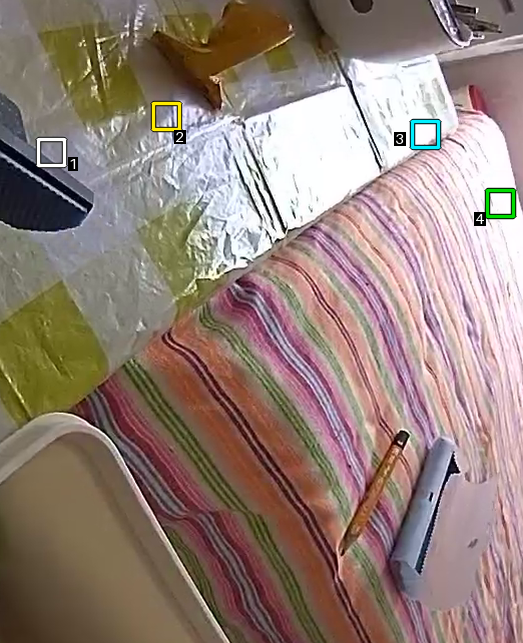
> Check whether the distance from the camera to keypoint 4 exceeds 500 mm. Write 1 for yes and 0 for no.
1
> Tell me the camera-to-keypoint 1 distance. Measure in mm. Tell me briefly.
I'd estimate 260 mm.
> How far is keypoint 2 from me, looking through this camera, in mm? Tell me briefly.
That's 336 mm.
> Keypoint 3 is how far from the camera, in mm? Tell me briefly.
811 mm or so.
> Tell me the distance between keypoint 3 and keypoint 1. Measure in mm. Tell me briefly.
I'd say 662 mm.
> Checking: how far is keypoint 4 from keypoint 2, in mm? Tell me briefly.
~1026 mm
